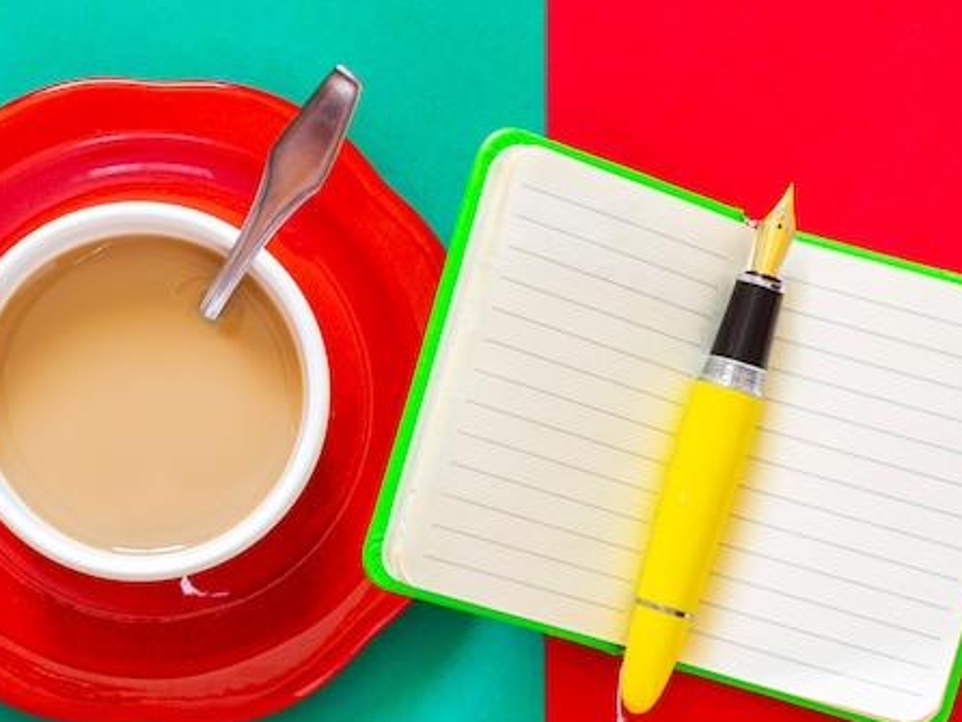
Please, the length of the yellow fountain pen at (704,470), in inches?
about 5.1 inches
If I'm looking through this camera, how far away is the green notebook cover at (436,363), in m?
about 0.470 metres
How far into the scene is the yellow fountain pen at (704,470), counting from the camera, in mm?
about 472 millimetres
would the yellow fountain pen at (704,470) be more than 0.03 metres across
no
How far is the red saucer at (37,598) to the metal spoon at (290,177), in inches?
about 4.7 inches
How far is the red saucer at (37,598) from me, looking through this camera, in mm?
about 481 millimetres
